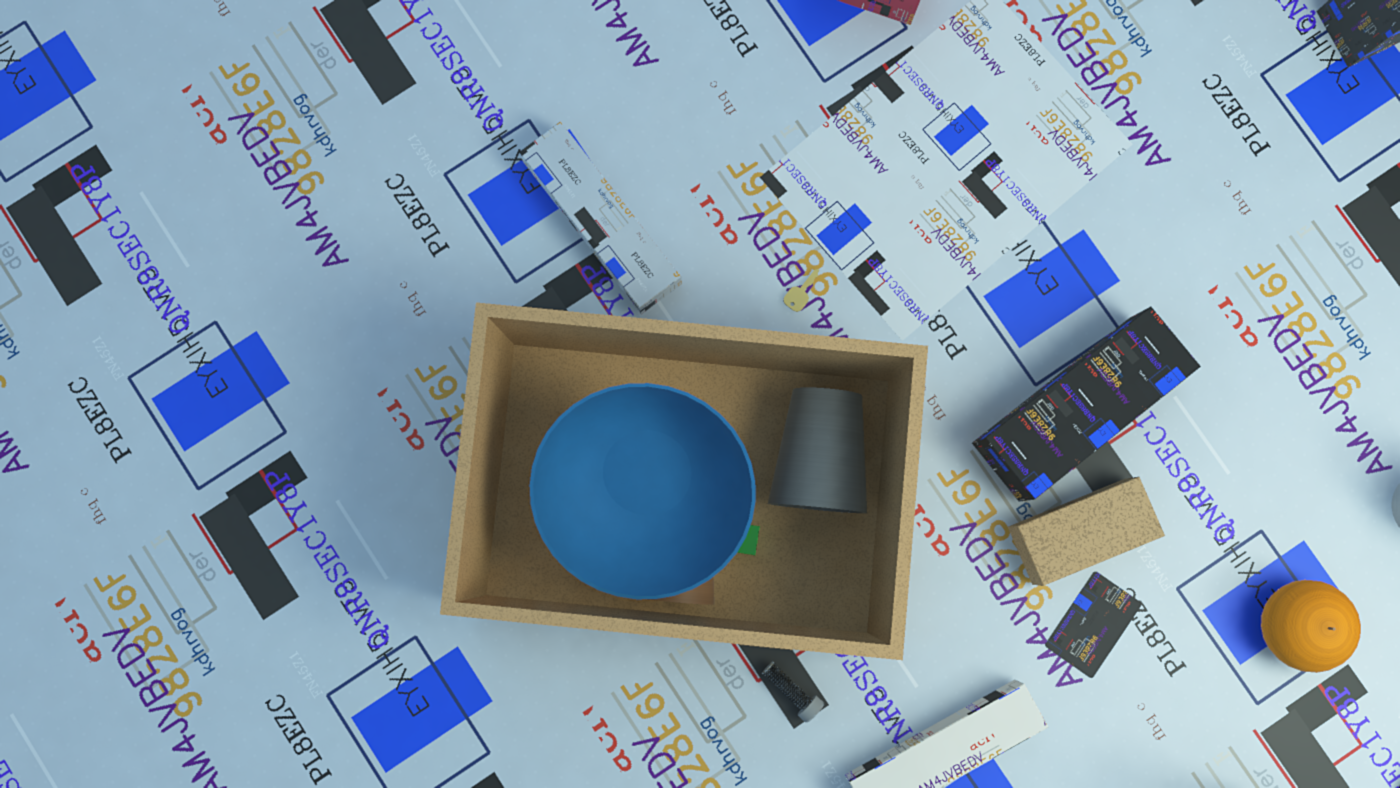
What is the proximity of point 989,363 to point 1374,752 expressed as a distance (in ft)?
1.651

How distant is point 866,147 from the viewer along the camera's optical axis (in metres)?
1.370

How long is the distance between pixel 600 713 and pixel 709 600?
0.521ft

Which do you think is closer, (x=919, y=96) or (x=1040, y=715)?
(x=1040, y=715)

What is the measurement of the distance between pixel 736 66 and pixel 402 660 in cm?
65.2

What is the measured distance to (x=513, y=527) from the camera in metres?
1.329

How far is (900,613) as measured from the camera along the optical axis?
1155mm

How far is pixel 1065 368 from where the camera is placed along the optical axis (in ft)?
4.413

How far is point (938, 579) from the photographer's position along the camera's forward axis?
132.6 cm

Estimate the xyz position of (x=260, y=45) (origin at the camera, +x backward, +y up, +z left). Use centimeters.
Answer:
(-138.4, 34.1, 43.1)

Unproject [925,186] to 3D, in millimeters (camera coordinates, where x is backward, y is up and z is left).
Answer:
(-1366, 201, -218)

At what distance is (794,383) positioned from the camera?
1343 mm

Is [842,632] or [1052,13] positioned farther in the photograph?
[1052,13]

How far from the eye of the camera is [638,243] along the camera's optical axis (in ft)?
4.341

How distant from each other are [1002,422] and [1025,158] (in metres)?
0.268

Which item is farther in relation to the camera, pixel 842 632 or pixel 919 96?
pixel 919 96

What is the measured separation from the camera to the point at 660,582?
1.227 m
